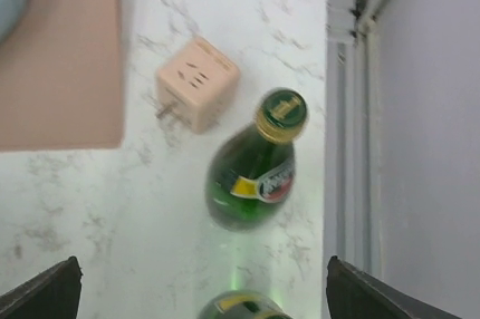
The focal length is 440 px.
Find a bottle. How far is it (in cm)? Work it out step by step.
Location: (250, 175)
Opposite edges: (234, 137), (291, 186)
Apparent size = √((291 - 234)² + (186 - 137)²) = 75 px
Real size ≈ 5.2 cm
Depth = focal length · real size / apparent size = 440 · 5.2 / 75 = 30.5 cm
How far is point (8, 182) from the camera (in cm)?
40.5
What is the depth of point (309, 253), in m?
0.408
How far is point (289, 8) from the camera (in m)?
0.477
